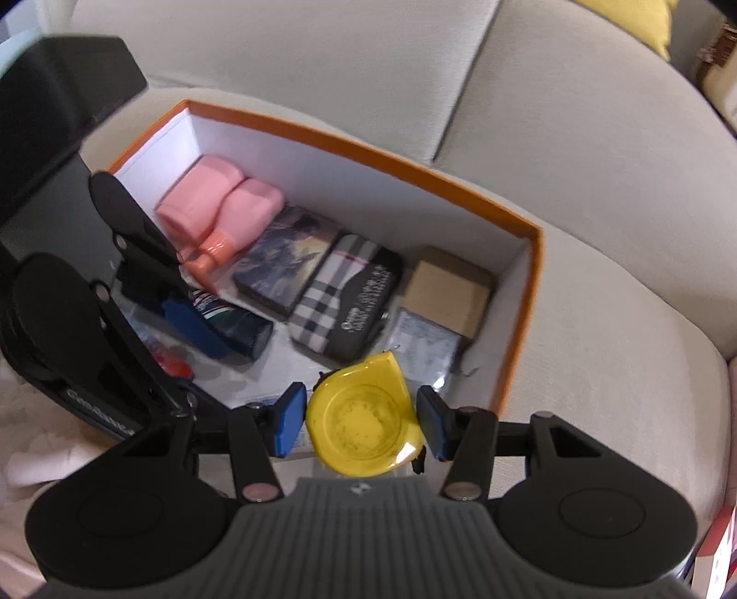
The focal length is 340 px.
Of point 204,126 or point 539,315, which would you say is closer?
point 204,126

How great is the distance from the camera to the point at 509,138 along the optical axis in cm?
36.6

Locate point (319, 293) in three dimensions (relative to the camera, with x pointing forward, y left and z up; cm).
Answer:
(28.1, 4.5, 1.6)

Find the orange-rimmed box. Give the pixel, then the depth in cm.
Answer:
[521, 323], 19.5 cm

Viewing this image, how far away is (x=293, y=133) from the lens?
239mm

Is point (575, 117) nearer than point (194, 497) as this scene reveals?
No

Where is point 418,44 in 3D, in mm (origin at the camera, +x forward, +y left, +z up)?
(322, -53, 328)

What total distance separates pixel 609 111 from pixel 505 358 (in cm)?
36.1

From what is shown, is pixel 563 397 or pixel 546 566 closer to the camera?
pixel 546 566

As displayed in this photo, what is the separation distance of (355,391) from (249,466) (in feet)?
0.220

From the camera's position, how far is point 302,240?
0.295 metres

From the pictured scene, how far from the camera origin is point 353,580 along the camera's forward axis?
0.120 ft

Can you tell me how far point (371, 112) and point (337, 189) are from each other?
206 millimetres

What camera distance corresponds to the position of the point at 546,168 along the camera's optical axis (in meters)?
0.372

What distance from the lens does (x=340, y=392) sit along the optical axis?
0.417 ft

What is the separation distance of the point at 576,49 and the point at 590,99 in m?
0.066

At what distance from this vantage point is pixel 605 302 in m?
0.380

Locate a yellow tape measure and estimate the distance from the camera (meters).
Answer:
[362,417], 0.126 meters

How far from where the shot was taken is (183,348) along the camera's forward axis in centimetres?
27.1
